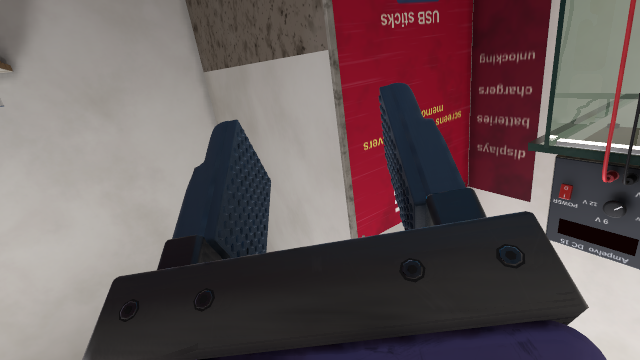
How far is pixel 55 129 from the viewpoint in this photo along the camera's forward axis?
4.480 feet

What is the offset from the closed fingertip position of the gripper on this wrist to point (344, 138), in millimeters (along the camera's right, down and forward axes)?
(65, -92, 703)

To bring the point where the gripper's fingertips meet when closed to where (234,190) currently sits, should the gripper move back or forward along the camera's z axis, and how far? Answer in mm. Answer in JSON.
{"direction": "back", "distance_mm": 25}

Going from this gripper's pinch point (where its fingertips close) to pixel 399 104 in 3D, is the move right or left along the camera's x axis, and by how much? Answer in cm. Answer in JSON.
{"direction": "right", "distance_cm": 2.6}

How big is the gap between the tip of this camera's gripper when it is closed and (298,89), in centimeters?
84.1

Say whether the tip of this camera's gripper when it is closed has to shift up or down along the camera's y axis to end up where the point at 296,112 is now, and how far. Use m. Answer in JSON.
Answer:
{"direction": "up", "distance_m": 0.192}

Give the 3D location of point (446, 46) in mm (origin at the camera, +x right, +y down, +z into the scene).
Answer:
(389, -410, 981)

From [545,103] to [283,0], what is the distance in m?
0.80

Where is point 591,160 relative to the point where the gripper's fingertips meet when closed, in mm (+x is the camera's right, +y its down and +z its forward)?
(372, -10, 306)

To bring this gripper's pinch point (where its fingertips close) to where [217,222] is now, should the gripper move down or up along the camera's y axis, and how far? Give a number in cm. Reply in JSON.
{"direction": "down", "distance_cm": 2.8}

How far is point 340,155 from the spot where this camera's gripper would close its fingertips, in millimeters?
733

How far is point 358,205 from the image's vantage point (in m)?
0.92

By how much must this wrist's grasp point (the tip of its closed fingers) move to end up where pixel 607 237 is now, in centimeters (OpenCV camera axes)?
(40.3, 9.7, 31.6)

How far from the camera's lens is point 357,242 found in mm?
67

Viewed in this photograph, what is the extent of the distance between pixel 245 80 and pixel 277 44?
0.32 metres

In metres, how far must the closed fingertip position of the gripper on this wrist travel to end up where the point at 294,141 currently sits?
0.93

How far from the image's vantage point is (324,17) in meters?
0.73

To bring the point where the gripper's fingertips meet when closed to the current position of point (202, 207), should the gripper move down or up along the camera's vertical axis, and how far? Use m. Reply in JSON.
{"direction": "down", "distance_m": 0.024}

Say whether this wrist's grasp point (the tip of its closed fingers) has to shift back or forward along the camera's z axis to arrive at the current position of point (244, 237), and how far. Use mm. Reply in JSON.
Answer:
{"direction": "back", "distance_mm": 24}

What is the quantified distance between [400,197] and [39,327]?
2.04 metres
